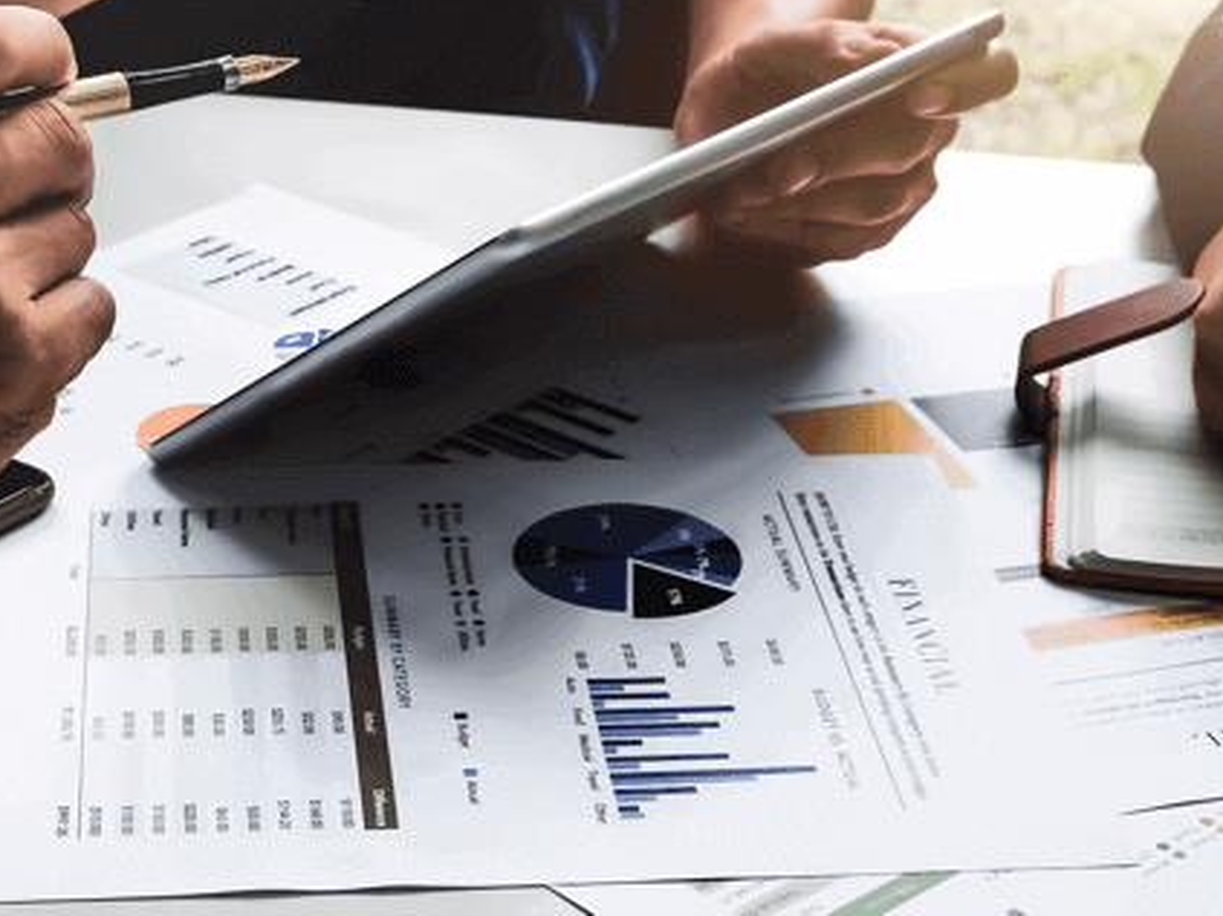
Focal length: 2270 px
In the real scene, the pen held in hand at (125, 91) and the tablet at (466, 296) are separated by 9 centimetres, point to point.
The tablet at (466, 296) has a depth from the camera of 51 centimetres.
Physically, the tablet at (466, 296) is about 23 centimetres in length.
